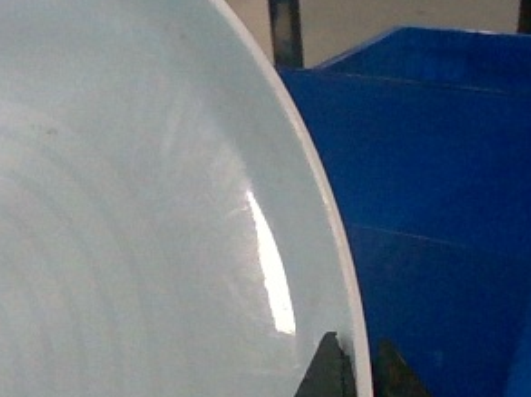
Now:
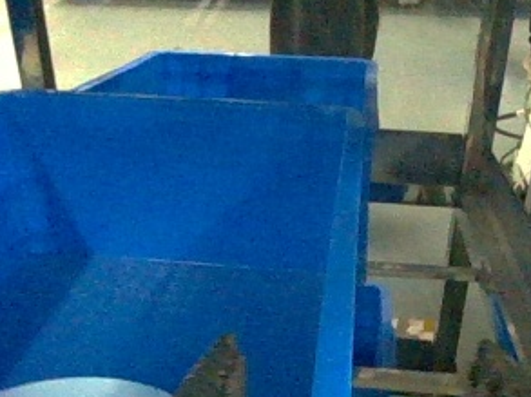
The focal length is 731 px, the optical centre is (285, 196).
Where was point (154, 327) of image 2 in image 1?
[373, 293]
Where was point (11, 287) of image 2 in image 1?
hidden
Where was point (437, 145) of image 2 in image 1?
out of view
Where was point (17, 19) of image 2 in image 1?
out of view
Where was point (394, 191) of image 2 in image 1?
out of view
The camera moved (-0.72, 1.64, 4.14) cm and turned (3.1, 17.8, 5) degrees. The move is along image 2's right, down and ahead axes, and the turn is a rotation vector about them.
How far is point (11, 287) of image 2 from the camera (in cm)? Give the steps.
Same point in image 1: hidden, so can't triangulate
Estimated depth ~ 64.3 cm
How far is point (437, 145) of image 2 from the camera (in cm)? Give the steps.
Same point in image 1: out of view, so can't triangulate
Estimated depth ~ 103.7 cm
